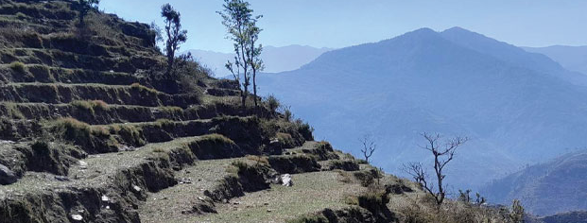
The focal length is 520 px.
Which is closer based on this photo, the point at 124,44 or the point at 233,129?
the point at 233,129

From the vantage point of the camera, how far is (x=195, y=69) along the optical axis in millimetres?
79971

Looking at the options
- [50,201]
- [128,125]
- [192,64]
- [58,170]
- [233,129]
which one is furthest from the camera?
[192,64]

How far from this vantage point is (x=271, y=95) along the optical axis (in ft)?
258

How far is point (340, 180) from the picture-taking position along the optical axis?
1745 inches

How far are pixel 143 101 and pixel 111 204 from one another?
112 ft

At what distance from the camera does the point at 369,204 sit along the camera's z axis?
33.1 m

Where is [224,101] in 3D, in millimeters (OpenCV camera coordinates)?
(-8898, -1253, 68291)

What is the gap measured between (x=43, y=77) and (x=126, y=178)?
2724cm

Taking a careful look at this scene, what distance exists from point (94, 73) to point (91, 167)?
32.1 metres

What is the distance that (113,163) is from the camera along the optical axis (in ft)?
97.8

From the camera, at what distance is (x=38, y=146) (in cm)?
2505

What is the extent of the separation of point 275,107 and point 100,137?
4145cm

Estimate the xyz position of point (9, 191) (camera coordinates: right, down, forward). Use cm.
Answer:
(-1005, 285, 1895)

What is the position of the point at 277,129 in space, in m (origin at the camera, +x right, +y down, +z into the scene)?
(-1.90, 2.25, 63.10)

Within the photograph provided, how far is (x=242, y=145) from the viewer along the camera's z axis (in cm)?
5175

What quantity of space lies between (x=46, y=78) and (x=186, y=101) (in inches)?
682

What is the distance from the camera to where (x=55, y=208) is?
786 inches

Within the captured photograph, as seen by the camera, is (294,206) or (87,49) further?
(87,49)

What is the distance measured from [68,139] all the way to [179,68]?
40.1 metres

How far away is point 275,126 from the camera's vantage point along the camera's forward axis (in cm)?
6366

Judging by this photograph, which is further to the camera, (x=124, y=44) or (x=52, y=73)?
(x=124, y=44)

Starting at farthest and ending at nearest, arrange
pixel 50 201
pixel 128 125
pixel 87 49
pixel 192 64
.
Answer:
pixel 192 64 → pixel 87 49 → pixel 128 125 → pixel 50 201
